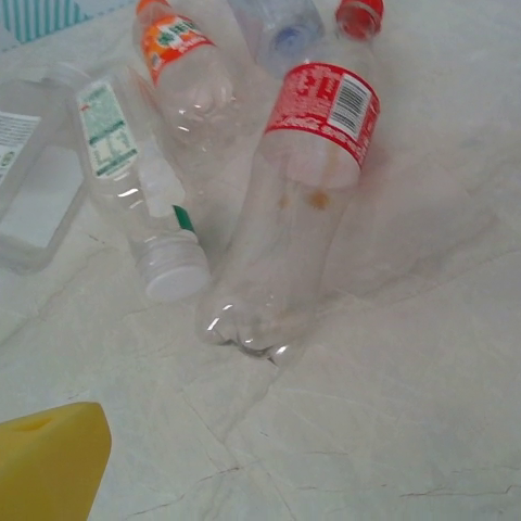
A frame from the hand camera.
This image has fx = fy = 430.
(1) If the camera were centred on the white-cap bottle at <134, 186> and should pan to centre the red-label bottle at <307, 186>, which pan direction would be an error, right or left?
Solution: left
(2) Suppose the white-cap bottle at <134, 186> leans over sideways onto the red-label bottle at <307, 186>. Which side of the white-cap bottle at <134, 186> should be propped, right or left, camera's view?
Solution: right
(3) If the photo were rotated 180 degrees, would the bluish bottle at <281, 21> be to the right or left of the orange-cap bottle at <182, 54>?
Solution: left
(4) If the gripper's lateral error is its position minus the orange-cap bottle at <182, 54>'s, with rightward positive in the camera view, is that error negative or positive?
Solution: positive
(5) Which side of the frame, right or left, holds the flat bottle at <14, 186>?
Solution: left
